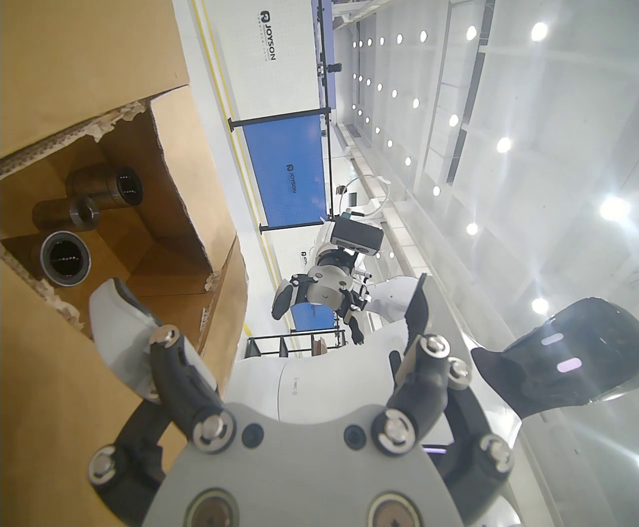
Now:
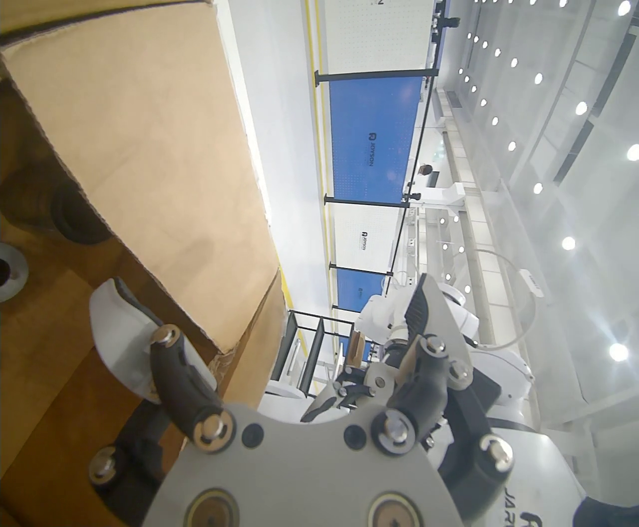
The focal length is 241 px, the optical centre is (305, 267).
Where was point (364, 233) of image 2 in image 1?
[303, 253]
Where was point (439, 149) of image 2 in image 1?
[351, 173]
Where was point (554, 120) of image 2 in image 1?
[433, 134]
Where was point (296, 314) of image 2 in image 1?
[256, 342]
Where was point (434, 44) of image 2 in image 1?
[323, 87]
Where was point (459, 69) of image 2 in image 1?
[352, 105]
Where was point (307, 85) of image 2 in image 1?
[223, 131]
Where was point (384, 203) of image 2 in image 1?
[314, 223]
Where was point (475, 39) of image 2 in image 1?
[360, 78]
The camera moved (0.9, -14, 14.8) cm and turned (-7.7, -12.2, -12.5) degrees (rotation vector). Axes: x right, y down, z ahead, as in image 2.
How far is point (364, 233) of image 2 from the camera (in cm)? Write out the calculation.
In image 1: (303, 253)
Lens distortion: small
With the camera's turn undone = (303, 253) rotated by (7.7, 12.2, 12.5) degrees = (362, 225)
Disparity in y = 225 - 233 = -8 px, too small to triangulate
Estimated depth ~ 369.1 cm
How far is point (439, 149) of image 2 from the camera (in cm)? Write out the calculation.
In image 1: (351, 173)
Lens distortion: small
With the camera's turn undone = (351, 173) rotated by (7.7, 12.2, 12.5) degrees = (439, 145)
Disparity in y = 145 - 149 = -4 px, too small to triangulate
Estimated depth ~ 601.0 cm
